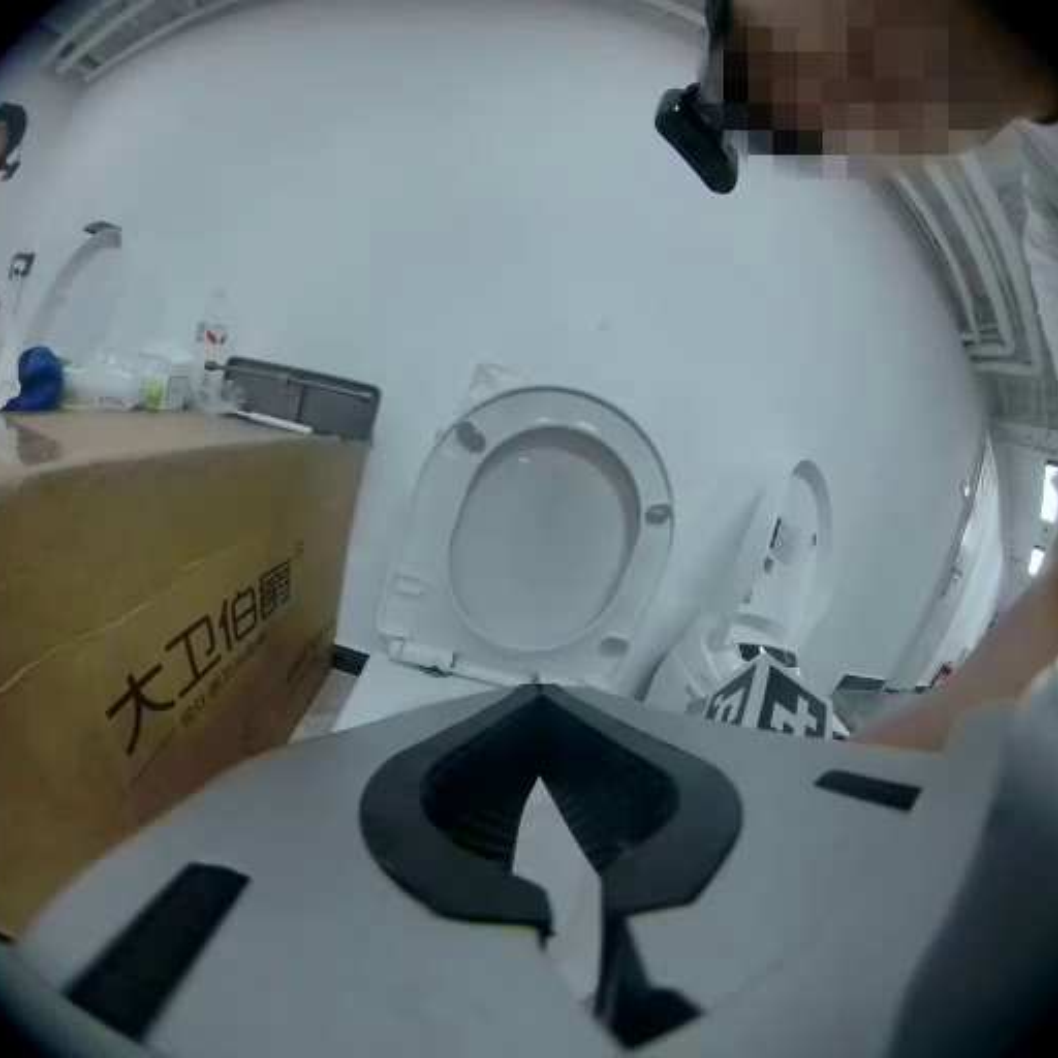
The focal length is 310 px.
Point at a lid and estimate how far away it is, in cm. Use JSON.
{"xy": [532, 556], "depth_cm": 41.4}
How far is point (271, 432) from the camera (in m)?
0.34
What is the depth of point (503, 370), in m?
0.40
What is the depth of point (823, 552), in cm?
75.8
